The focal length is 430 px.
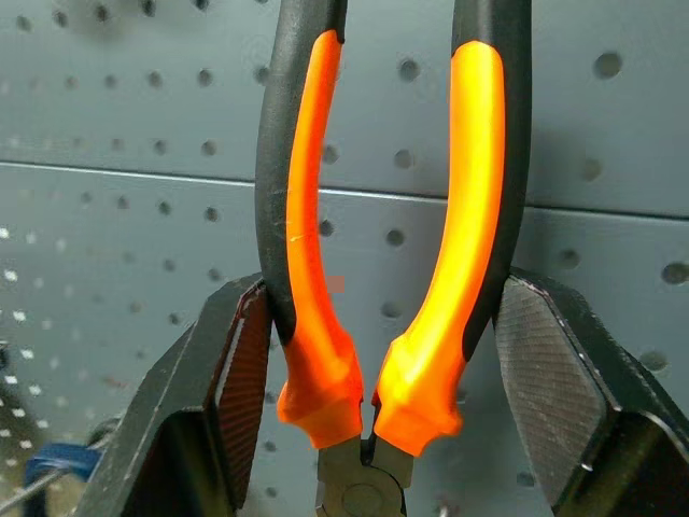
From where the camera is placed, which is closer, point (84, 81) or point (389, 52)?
point (389, 52)

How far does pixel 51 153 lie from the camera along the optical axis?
7.97 inches

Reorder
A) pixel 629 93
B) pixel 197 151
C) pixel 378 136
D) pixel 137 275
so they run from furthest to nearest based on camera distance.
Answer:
1. pixel 137 275
2. pixel 197 151
3. pixel 378 136
4. pixel 629 93

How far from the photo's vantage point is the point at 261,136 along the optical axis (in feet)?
0.26

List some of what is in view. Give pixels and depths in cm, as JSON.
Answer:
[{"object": "pliers", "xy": [469, 194], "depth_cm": 7.7}]

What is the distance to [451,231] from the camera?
8.1 cm

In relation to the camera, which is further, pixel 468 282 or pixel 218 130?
pixel 218 130

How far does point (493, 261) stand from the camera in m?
0.08

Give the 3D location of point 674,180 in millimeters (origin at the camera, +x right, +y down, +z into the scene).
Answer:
(92, -21, 114)

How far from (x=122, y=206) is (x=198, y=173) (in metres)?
0.05

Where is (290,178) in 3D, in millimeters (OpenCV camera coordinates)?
(-9, -15, 79)

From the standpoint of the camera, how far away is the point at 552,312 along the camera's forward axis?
0.07m

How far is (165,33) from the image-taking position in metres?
0.16

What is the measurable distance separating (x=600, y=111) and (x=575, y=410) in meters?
0.09

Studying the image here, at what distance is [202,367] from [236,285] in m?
0.02

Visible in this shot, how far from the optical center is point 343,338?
89 millimetres

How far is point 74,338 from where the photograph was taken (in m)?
0.24

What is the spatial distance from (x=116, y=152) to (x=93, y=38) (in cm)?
4.6
